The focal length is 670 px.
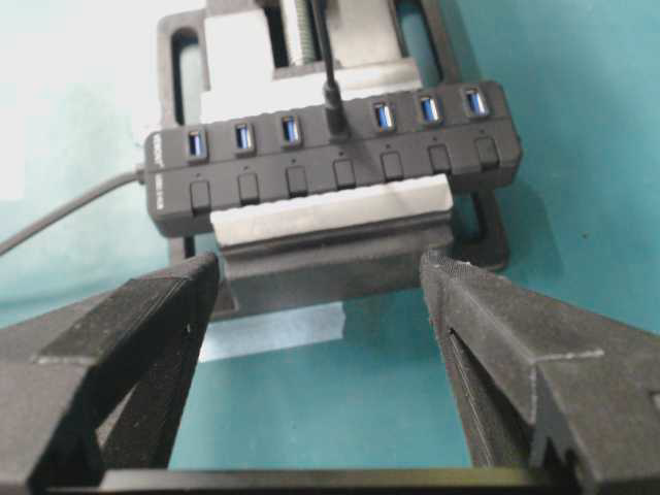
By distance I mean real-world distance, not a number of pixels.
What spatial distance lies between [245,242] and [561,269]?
6.04 inches

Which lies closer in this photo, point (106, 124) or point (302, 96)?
point (302, 96)

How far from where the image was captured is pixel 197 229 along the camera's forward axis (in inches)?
11.63

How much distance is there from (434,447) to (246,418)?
8.4 cm

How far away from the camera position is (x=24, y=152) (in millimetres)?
368

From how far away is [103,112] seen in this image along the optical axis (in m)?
0.376

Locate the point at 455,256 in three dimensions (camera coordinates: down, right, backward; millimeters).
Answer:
(0, 62, -318)

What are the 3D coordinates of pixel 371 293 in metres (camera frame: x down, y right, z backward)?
(0.017, 0.022, -0.317)

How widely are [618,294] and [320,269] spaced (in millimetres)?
144

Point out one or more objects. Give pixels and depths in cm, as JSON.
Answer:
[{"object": "USB", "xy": [336, 104], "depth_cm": 27.8}, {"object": "hub", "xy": [330, 164], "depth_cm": 28.9}]

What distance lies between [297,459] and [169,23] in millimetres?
256

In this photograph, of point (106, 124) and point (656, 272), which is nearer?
point (656, 272)

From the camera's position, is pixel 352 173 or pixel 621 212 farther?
pixel 621 212

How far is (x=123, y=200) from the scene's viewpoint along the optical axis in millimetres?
352

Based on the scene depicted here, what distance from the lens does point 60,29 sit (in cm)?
40.3

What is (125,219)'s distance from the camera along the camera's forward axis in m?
0.348

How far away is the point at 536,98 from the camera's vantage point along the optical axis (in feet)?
1.186

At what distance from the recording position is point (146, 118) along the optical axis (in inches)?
14.68
